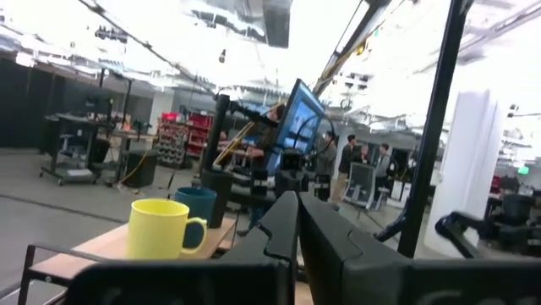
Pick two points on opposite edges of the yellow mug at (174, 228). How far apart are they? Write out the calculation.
True size ≈ 12.6 cm
Edges: (128, 228), (207, 228)
Size in pixels = 207 − 128 = 79 px
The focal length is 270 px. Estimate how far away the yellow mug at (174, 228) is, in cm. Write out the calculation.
Distance from the camera = focal length × true size ÷ size in pixels = 270 × 12.6 ÷ 79 = 43.1 cm
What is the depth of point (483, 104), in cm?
354.1
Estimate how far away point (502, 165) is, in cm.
435.6
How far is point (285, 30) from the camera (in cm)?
399.8
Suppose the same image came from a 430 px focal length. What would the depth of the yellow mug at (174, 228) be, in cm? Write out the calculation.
Distance from the camera = focal length × true size ÷ size in pixels = 430 × 12.6 ÷ 79 = 68.6 cm
